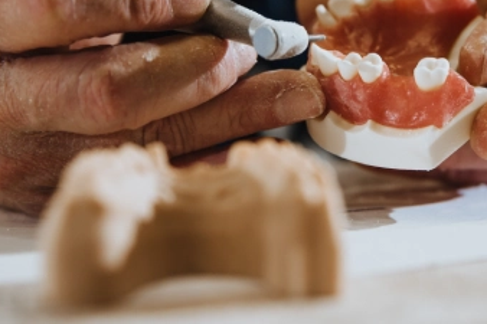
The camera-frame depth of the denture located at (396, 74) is 370 mm.
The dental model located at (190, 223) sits 286 mm from the camera.
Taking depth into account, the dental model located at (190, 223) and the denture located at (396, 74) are 103 mm apart.
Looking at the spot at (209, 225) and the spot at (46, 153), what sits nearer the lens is the spot at (209, 225).
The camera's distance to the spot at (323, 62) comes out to 354 mm.
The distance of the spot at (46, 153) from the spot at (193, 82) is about 50 mm.
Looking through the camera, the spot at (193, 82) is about 340 mm away.
